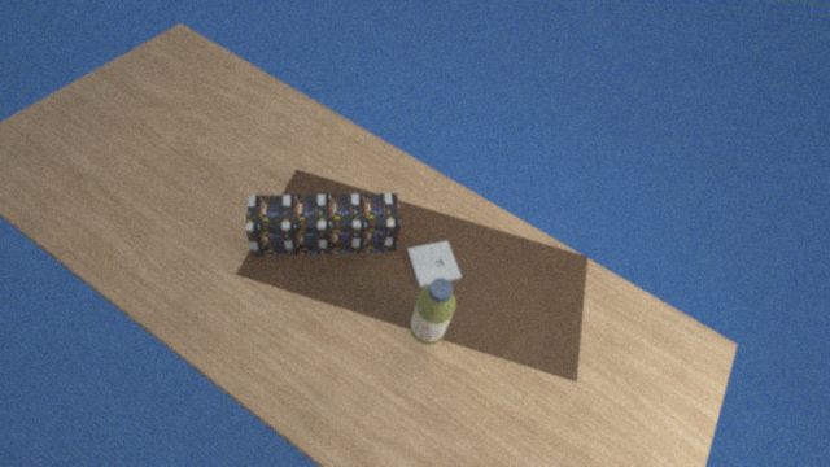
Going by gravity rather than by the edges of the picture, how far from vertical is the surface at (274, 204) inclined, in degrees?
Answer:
90°.
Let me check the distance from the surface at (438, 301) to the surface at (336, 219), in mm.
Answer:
213 mm.
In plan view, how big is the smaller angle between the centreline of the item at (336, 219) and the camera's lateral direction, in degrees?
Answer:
7°.
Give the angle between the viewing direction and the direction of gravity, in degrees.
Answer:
34°.
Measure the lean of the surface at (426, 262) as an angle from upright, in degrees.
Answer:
90°.
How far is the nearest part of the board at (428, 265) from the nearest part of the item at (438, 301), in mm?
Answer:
42 mm.
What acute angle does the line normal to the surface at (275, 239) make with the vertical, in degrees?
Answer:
90°.
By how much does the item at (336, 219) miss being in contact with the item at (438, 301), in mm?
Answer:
116 mm.
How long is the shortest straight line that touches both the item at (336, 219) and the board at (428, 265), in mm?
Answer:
17 mm.
